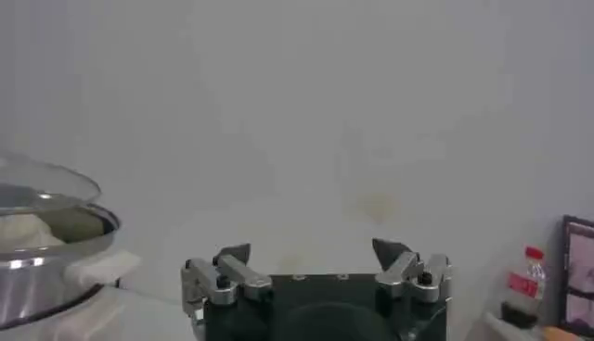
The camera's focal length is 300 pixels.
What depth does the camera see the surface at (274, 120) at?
Depth: 65.3 centimetres.
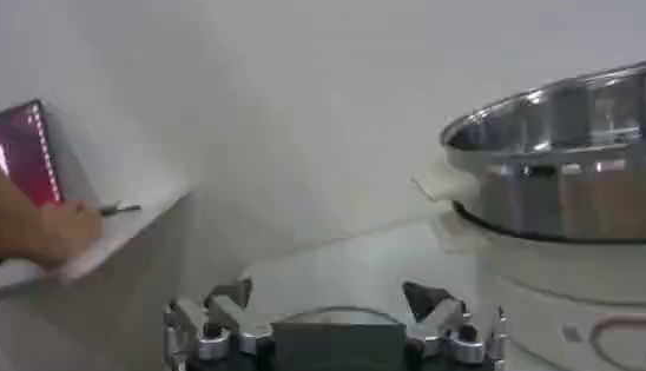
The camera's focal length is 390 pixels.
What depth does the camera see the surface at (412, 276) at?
Depth: 59.9 centimetres.
